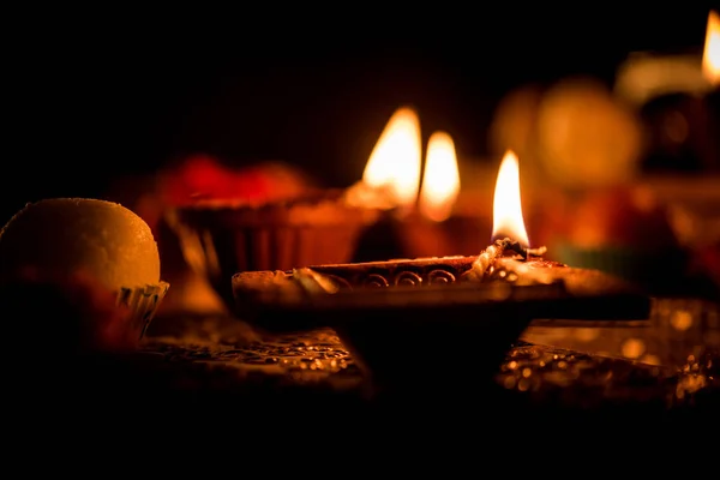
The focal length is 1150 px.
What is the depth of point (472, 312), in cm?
24.7
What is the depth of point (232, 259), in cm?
34.9
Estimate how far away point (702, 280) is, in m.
0.449
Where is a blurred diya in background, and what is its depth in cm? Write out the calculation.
Pixel: (259, 221)
Endpoints: (166, 221), (377, 216)
Size in pixels = sqrt((377 - 166)^2 + (221 - 216)^2) = 211 px
Physical size: about 6.5 cm
Distance from the camera = focal length * physical size / size in pixels = 1150 * 6.5 / 211 = 35.4 cm
